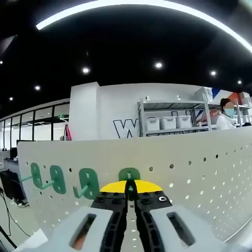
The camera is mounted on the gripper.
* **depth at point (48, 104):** 3.229 m
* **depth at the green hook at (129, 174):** 0.120 m
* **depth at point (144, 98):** 2.661 m
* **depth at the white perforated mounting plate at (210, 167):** 0.115 m
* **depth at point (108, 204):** 0.060 m
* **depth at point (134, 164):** 0.122 m
